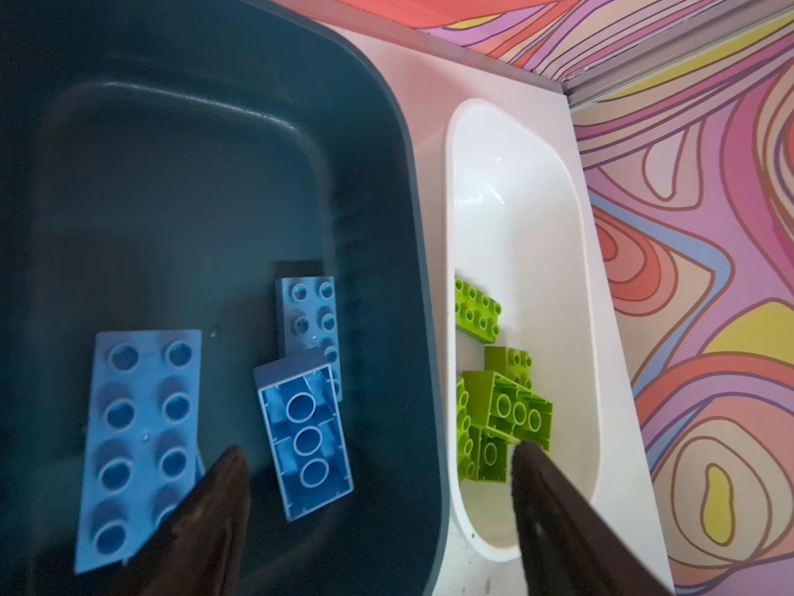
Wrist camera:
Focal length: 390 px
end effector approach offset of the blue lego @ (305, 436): 59mm
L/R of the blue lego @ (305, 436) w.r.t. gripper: Left
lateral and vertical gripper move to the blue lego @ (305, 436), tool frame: 29mm to the left; 60mm down
